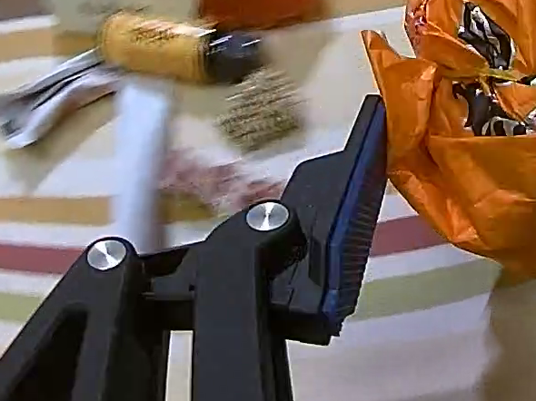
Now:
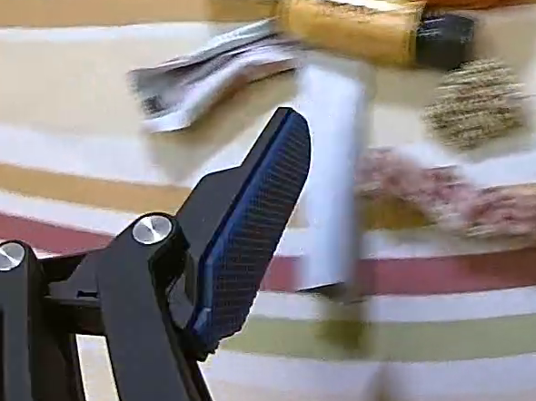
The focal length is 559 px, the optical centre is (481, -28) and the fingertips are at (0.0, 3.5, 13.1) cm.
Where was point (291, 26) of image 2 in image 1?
[110, 54]
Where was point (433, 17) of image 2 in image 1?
[222, 37]
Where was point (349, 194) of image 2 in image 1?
[150, 193]
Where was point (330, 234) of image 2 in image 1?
[132, 228]
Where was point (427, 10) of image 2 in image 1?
[218, 31]
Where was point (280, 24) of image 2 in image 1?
[103, 52]
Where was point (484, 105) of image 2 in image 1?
[260, 110]
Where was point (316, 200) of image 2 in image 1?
[122, 200]
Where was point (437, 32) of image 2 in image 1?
[222, 49]
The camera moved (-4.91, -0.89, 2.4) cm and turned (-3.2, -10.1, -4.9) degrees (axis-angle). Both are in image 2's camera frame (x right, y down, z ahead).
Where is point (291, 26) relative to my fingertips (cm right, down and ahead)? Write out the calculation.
In image 1: (110, 54)
Lens distortion: too large to triangulate
Estimated depth ≈ 18.9 cm
Right of the camera ≈ -6.7 cm
Down from the camera ≈ 1.9 cm
Offset = (right, down, depth) - fingertips = (-6.7, 1.9, 18.9) - (0.0, 3.5, 13.1) = (-6.7, -1.6, 5.8) cm
Between the fingers? no
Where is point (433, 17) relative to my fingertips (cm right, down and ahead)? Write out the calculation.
In image 1: (222, 37)
Lens distortion: too large to triangulate
Estimated depth ≈ 18.9 cm
Right of the camera = (x - centre x) * depth / focal length = (433 - 481) * 18.9 / 559 = -1.6 cm
Down from the camera = (y - centre y) * depth / focal length = (17 - (-28)) * 18.9 / 559 = 1.5 cm
Offset = (right, down, depth) - fingertips = (-1.6, 1.5, 18.9) - (0.0, 3.5, 13.1) = (-1.6, -2.0, 5.8) cm
Between the fingers? no
